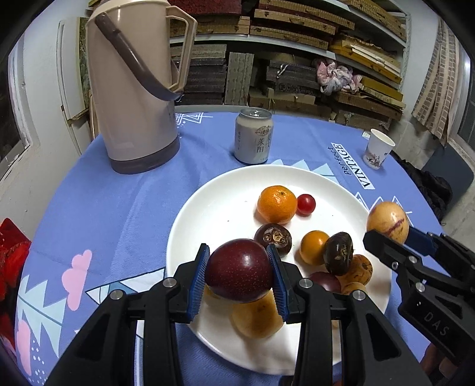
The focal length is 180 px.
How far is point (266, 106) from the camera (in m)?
1.133
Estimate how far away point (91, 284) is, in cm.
14.9
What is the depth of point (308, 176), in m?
0.254
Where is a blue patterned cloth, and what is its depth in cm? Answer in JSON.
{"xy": [101, 237], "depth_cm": 19.5}
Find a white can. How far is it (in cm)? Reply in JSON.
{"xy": [254, 125], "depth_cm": 26.5}
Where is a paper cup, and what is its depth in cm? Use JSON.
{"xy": [380, 144], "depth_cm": 30.9}
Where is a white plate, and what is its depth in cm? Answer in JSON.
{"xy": [218, 215], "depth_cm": 22.2}
